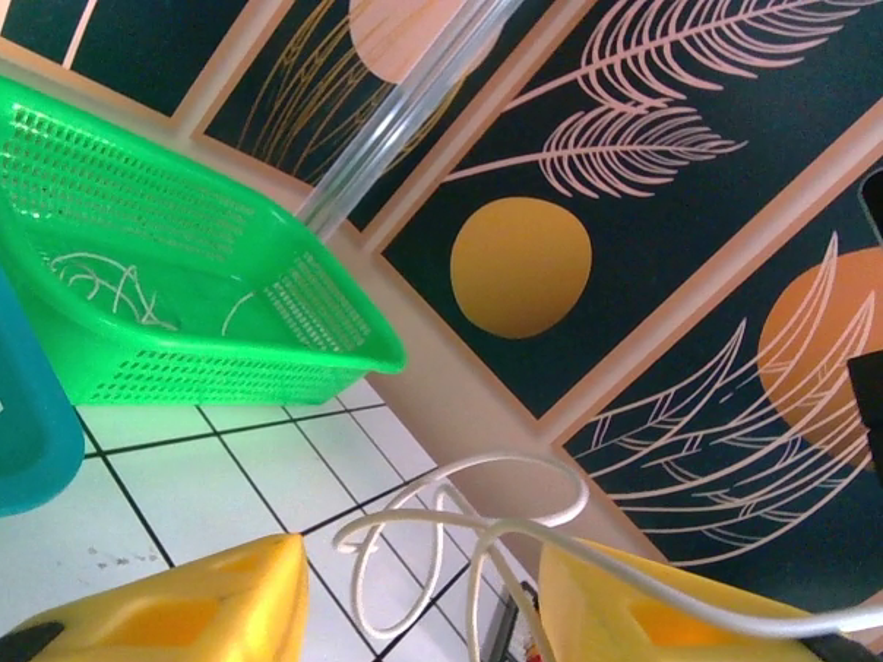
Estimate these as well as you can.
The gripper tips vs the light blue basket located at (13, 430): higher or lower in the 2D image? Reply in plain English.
The gripper tips are lower in the 2D image.
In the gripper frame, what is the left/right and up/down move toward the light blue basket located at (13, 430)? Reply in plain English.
To line the gripper up with the light blue basket located at (13, 430) in its own frame, it should move 14.8cm left and 4.6cm down.
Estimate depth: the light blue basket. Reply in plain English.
20.9cm from the camera.
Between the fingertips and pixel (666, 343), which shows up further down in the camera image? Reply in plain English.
The fingertips are further down in the camera image.
